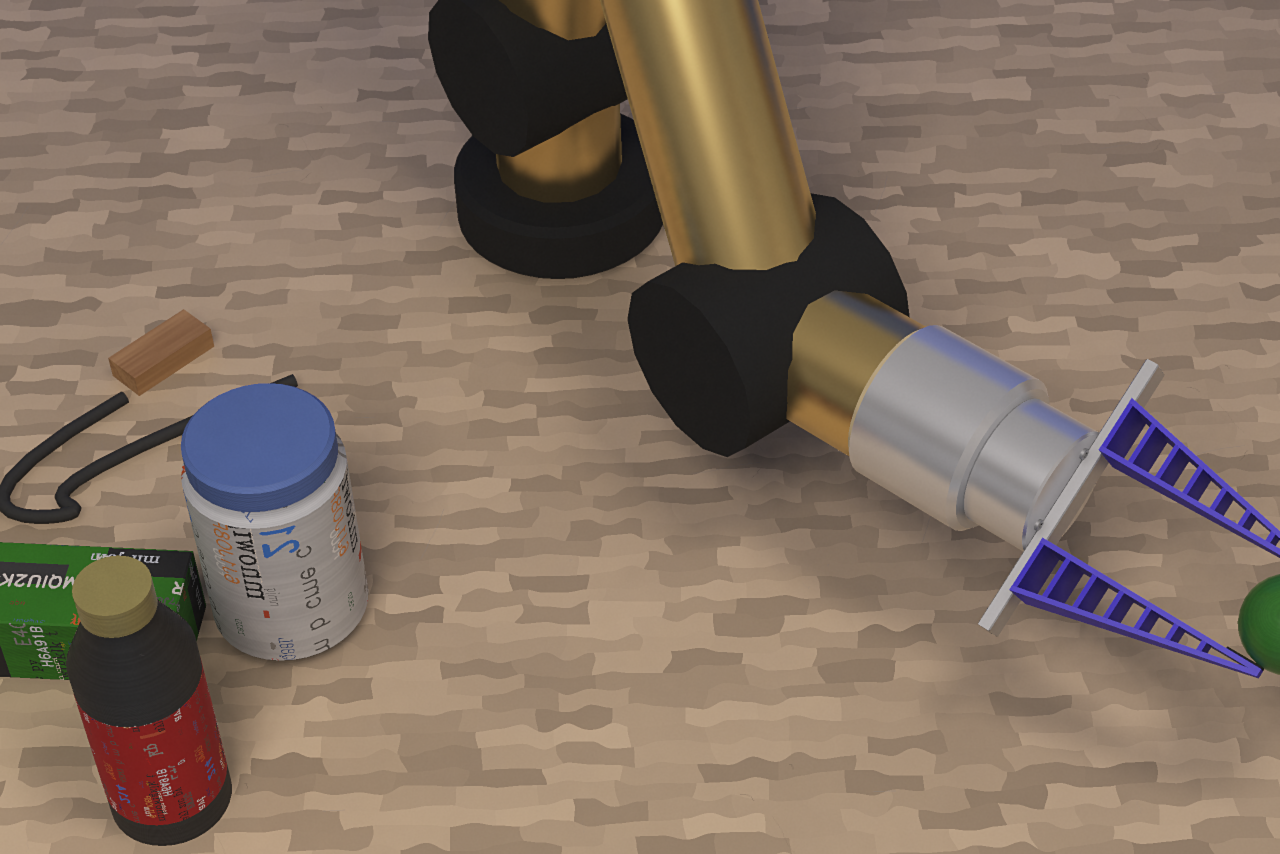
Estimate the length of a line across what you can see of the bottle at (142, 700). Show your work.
Physical size ≈ 5.0 cm
Opposite edges: (81, 717), (206, 683)
Apparent size = √((206 - 81)² + (717 - 683)²) = 130 px
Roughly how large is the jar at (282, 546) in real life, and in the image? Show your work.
Physical size ≈ 12.4 cm
Opposite edges: (244, 386), (308, 656)
Apparent size = √((308 - 244)² + (656 - 386)²) = 277 px
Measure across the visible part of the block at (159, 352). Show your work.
Physical size ≈ 5.1 cm
Opposite edges: (119, 379), (204, 324)
Apparent size = √((204 - 119)² + (379 - 324)²) = 101 px
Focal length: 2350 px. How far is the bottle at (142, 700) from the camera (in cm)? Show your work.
Distance from the camera = focal length × physical size / apparent size = 2350 × 5.0 / 130 = 90.4 cm
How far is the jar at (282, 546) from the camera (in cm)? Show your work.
Distance from the camera = focal length × physical size / apparent size = 2350 × 12.4 / 277 = 105.2 cm
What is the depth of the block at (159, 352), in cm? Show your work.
Distance from the camera = focal length × physical size / apparent size = 2350 × 5.1 / 101 = 118.7 cm
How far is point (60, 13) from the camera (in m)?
1.382
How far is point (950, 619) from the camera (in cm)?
104.7
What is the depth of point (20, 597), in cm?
101.7
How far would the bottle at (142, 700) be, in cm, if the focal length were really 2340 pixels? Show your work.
Distance from the camera = focal length × physical size / apparent size = 2340 × 5.0 / 130 = 90.0 cm
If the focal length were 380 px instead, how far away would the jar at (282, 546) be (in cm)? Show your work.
Distance from the camera = focal length × physical size / apparent size = 380 × 12.4 / 277 = 17.0 cm
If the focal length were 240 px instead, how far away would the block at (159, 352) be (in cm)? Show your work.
Distance from the camera = focal length × physical size / apparent size = 240 × 5.1 / 101 = 12.1 cm
